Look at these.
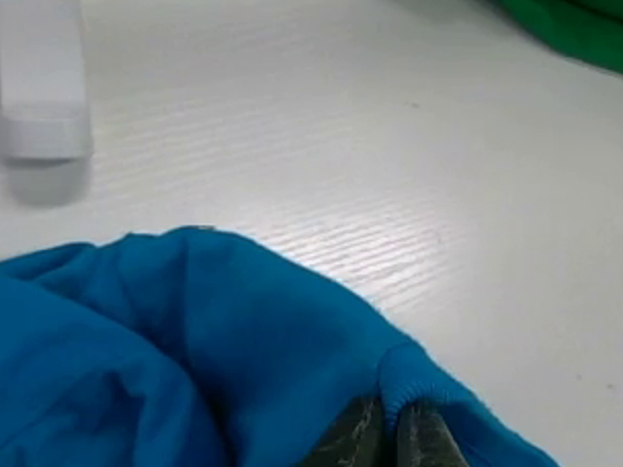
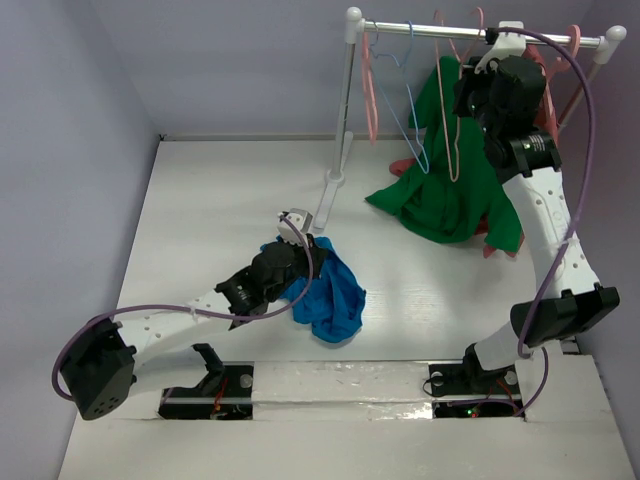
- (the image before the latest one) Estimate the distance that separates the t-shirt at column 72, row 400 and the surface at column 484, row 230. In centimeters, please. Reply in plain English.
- The t-shirt at column 72, row 400 and the surface at column 484, row 230 sit about 19 cm from each other.
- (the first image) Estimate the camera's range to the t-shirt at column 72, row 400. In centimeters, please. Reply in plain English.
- The t-shirt at column 72, row 400 sits 25 cm from the camera.
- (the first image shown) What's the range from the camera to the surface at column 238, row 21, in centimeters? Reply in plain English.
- From the lens, the surface at column 238, row 21 is about 37 cm away.
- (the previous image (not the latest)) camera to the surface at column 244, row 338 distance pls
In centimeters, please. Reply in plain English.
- The camera sees the surface at column 244, row 338 at a depth of 23 cm.
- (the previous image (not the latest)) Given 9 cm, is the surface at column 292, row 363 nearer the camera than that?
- No
